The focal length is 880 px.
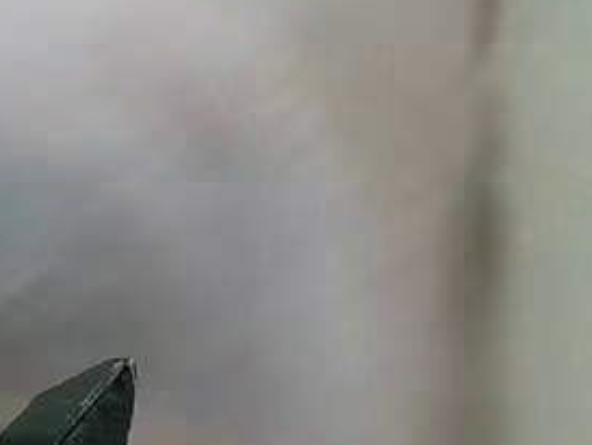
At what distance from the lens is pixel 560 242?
0.921ft

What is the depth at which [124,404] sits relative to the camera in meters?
0.11

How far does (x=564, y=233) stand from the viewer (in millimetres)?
283

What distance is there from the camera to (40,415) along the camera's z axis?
0.09 m
